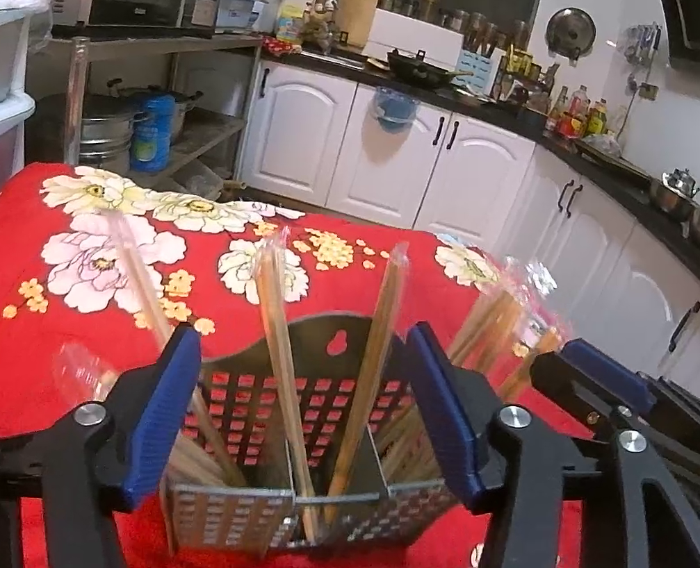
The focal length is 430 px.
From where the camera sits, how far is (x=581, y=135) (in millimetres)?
1801

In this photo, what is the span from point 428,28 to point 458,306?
1.943 metres

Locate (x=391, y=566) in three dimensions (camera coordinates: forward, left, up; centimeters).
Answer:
(26.0, -3.5, -20.5)

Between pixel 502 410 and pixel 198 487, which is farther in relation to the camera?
pixel 198 487

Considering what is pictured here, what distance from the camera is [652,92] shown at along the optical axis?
5.050 feet

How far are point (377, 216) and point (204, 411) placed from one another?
1771 mm

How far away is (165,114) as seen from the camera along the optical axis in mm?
943

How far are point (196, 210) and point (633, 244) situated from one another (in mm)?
1086

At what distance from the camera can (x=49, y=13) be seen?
44.5 centimetres

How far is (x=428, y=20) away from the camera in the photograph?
195.6 cm

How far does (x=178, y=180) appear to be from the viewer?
1.304 m

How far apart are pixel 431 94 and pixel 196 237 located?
1428 mm

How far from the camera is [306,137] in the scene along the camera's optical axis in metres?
1.747

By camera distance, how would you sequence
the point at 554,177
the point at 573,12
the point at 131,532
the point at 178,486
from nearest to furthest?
the point at 178,486
the point at 131,532
the point at 554,177
the point at 573,12

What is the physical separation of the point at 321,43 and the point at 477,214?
1105 mm

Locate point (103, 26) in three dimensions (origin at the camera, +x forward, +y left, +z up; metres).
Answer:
(0.569, 0.433, 0.454)

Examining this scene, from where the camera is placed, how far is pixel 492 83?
2031mm

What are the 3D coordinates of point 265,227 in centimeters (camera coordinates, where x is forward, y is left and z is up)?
(56.3, 11.3, 7.5)

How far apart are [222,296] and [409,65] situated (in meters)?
1.528

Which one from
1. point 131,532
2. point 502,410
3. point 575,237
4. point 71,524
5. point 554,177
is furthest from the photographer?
point 554,177

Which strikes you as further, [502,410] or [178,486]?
[178,486]

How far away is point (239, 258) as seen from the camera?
491 millimetres

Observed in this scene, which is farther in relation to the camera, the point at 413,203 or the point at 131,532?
the point at 413,203
